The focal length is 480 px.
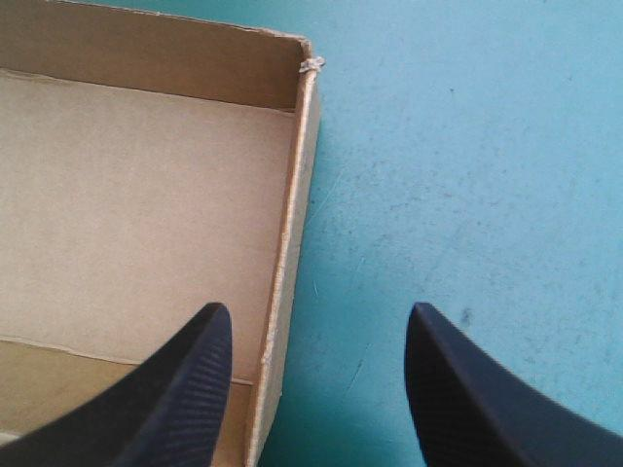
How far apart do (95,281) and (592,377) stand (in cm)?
31.5

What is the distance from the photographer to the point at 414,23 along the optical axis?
0.33 metres

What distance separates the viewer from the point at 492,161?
313 millimetres

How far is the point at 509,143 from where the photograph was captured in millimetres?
314

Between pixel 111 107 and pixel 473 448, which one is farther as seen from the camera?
pixel 111 107

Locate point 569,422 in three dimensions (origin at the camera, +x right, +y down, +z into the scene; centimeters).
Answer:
(3.8, 3.1, 7.1)

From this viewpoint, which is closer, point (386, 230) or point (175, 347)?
point (175, 347)

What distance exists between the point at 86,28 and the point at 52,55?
67 mm

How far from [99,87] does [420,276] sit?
9.83 inches

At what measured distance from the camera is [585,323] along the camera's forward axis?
0.30 metres

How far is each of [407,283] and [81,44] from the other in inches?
9.23

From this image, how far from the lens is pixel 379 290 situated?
307 millimetres

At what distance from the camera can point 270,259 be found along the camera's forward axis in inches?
12.30

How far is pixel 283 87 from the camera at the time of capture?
0.28 meters

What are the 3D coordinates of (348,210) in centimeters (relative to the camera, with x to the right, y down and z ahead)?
(2.5, 0.0, 31.4)

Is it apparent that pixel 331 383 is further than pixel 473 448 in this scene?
Yes

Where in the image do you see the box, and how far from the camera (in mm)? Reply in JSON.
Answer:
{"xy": [146, 196], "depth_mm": 321}

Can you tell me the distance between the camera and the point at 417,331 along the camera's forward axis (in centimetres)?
10.7
